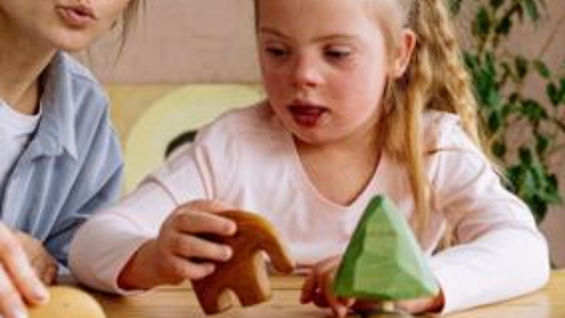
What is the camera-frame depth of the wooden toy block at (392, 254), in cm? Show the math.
Opposite edges: (381, 194), (381, 302)
Actual span parallel to the image plane ≈ 10.7 cm
Apparent span = 302 − 194 = 108 px
Focal length ≈ 1220 px
Depth = focal length × actual span / apparent span = 1220 × 10.7 / 108 = 120.9 cm
